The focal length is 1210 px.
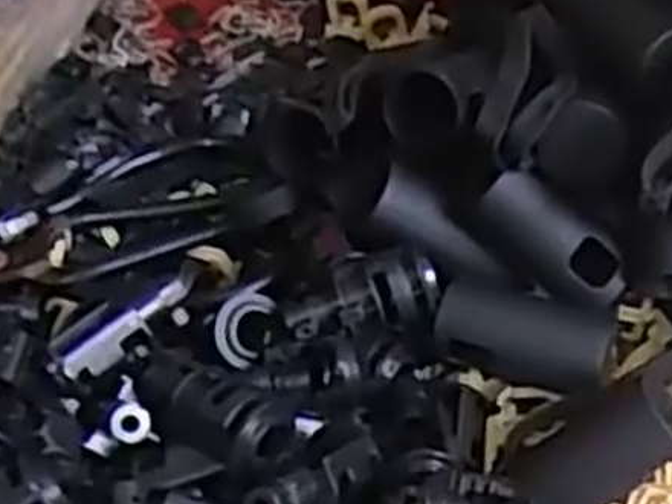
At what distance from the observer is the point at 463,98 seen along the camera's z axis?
0.422 meters

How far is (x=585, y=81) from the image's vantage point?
0.411 metres

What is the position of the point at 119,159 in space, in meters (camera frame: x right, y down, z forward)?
(-0.089, -0.038, 0.524)

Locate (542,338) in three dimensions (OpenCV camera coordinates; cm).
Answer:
(7.1, 3.0, 41.4)

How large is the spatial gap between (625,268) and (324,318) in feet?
0.352

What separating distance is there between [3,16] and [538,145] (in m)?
0.308

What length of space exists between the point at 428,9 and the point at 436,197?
0.195 meters

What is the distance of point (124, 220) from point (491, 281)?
162mm

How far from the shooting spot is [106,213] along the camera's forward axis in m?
0.512

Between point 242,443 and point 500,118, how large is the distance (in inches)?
5.25

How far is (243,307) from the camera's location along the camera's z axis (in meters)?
0.429

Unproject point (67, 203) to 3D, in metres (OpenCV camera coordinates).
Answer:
(-0.107, -0.019, 0.510)

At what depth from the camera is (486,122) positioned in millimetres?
397

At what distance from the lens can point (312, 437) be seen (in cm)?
40.4

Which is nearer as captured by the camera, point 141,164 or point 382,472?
point 382,472

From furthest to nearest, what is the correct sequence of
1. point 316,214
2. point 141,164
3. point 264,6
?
1. point 264,6
2. point 141,164
3. point 316,214

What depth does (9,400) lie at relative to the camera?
1.302ft

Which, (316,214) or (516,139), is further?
(316,214)

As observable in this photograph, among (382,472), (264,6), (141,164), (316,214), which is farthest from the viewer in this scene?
(264,6)

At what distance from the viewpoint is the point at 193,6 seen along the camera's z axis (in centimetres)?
65.1

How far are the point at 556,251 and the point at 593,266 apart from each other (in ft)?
0.054

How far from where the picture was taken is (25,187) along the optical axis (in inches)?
20.72
